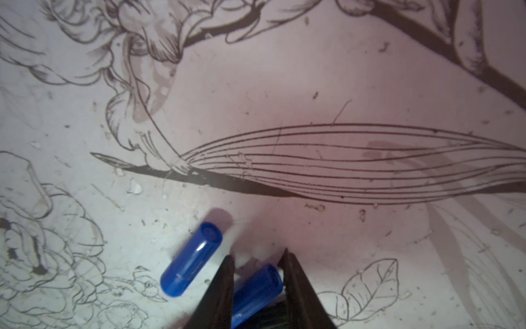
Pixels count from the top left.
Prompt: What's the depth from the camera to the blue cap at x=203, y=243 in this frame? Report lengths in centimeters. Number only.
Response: 8

